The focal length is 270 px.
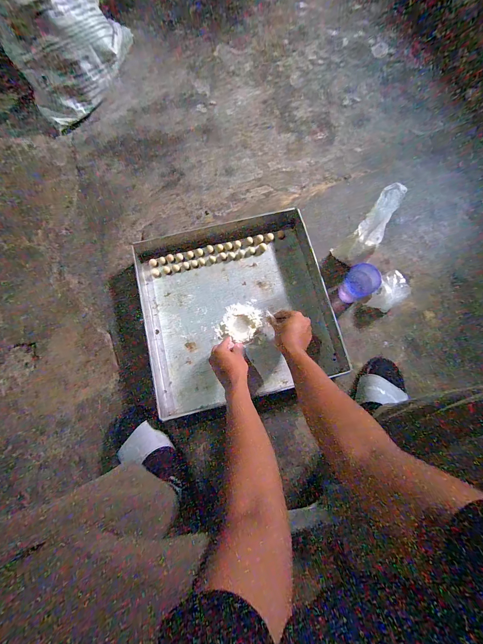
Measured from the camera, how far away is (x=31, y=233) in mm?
780

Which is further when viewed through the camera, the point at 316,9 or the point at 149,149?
the point at 316,9

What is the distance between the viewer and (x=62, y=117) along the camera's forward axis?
2.709 ft

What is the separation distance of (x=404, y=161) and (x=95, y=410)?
42.81 inches

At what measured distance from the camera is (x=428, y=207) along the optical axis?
0.74 meters

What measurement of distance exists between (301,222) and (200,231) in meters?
0.28

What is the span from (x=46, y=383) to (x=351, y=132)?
3.736ft

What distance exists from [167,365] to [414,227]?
2.487ft

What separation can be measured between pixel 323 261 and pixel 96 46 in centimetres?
86.8

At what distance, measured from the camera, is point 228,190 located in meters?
0.80

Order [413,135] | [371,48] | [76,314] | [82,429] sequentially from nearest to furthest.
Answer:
[82,429]
[76,314]
[413,135]
[371,48]

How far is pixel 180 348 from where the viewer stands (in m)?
0.70

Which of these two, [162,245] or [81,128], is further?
[81,128]

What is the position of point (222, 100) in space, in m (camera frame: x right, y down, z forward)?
(-0.061, -0.714, 0.876)

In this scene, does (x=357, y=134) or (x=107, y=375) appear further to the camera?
(x=357, y=134)

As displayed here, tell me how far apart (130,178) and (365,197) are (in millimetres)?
696

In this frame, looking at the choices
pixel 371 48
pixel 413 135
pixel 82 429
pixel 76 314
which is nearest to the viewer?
pixel 82 429

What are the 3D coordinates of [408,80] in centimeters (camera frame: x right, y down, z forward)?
(54.3, -78.6, 88.4)

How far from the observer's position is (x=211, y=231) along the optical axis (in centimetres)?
76.5

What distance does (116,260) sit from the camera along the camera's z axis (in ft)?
2.48

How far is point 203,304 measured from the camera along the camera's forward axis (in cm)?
72.9

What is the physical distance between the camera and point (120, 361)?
2.289ft

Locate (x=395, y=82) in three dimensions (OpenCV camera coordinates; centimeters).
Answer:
(50.7, -79.0, 89.6)
